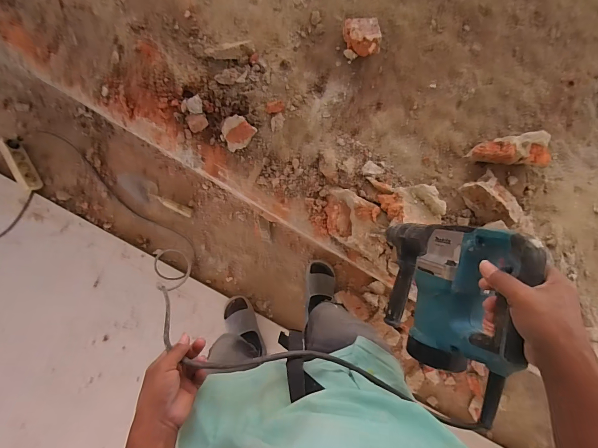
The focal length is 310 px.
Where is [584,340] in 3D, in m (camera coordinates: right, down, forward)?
(0.276, 0.112, 0.296)

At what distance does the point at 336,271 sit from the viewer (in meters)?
1.228

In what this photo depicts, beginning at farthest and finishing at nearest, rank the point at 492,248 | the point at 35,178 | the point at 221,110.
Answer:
the point at 35,178, the point at 221,110, the point at 492,248

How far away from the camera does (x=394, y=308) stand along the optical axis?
2.035ft

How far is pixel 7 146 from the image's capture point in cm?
107.1

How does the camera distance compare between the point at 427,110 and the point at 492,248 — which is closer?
the point at 492,248

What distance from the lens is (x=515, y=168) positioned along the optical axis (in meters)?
0.975

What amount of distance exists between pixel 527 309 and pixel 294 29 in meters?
0.969

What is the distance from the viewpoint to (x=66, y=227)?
3.815 feet

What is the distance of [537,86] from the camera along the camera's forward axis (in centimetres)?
99.5

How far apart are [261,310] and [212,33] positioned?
38.14 inches

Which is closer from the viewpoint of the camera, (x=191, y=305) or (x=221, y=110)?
(x=221, y=110)

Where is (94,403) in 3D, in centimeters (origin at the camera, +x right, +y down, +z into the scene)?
(-82.7, 72.9, 124.0)

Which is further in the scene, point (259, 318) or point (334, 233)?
point (259, 318)

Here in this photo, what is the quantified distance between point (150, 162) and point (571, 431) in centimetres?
129.8

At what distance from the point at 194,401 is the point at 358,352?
0.843ft

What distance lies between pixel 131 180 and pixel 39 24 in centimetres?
51.2

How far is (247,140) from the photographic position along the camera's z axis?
0.910 metres

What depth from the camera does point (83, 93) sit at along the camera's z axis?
897 mm

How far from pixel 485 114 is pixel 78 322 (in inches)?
64.54

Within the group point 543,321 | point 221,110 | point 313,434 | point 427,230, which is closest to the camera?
point 313,434

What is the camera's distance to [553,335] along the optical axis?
0.990ft

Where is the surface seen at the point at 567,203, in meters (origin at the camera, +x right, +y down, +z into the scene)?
(0.826, -0.064, 0.940)
